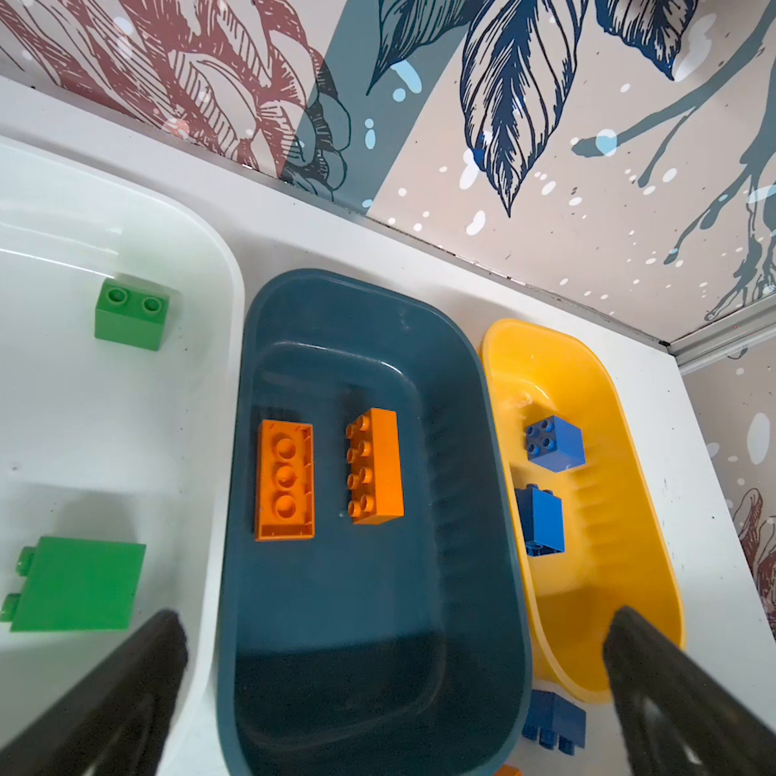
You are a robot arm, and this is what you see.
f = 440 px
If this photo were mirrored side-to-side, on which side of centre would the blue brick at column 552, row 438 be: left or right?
Left
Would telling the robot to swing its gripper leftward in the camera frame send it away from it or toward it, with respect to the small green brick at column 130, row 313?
Toward it
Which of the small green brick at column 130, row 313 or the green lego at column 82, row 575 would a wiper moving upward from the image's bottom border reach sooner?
The green lego
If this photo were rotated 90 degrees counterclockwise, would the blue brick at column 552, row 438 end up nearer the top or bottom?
Top
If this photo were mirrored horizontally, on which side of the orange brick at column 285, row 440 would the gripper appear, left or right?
Left
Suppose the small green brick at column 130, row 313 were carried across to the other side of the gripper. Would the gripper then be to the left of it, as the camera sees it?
Yes
